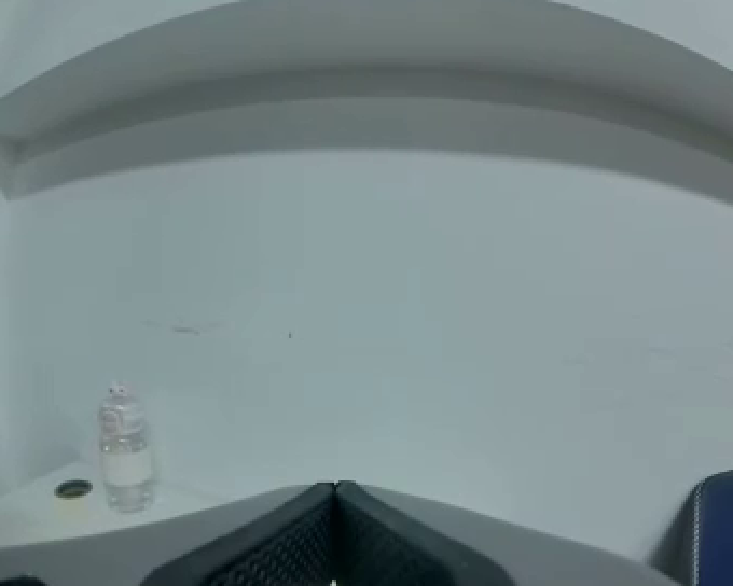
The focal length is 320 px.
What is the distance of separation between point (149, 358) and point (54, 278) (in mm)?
270

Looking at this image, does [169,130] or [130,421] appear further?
[169,130]

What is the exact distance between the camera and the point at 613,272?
0.41 meters

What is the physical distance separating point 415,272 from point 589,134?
13.13 inches

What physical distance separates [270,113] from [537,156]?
376 mm

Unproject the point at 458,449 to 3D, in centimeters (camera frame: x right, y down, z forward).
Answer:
(12.9, 21.1, 40.9)

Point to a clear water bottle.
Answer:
(123, 451)

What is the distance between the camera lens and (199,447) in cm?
42.9

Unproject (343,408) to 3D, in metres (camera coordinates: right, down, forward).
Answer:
(-0.030, 0.155, 0.419)

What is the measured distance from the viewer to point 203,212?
1.436 feet

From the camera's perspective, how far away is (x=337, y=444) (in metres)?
0.42

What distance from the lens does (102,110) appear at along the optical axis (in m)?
0.45

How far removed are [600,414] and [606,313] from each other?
14.5 centimetres

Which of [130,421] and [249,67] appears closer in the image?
[130,421]

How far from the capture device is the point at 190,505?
15.31 inches

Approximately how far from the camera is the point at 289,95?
0.43 m

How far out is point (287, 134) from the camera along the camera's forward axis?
0.43 meters
